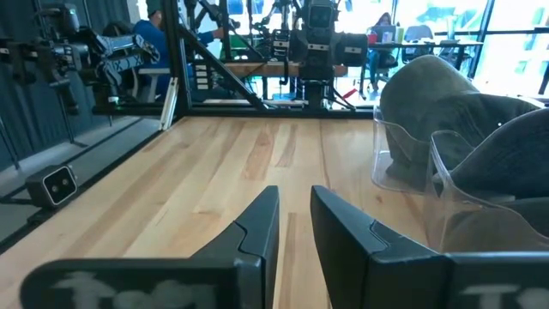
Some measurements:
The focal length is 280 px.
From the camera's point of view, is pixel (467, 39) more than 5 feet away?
yep
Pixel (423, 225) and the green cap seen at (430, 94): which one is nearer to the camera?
pixel (423, 225)
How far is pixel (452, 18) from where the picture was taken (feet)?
11.3
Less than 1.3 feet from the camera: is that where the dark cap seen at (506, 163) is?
yep
